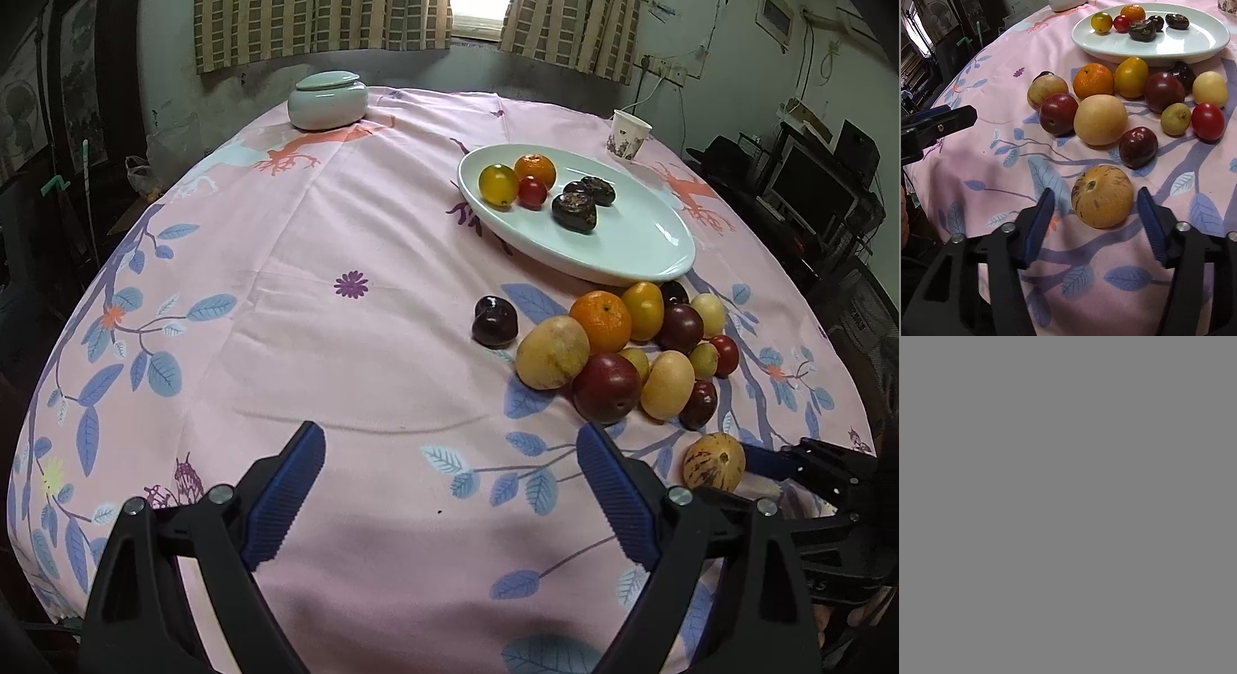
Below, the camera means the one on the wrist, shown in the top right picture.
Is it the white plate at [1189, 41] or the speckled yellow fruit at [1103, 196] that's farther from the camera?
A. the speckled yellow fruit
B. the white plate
B
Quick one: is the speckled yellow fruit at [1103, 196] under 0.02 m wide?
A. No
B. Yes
A
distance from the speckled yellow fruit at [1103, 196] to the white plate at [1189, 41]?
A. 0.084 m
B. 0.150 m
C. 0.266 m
C
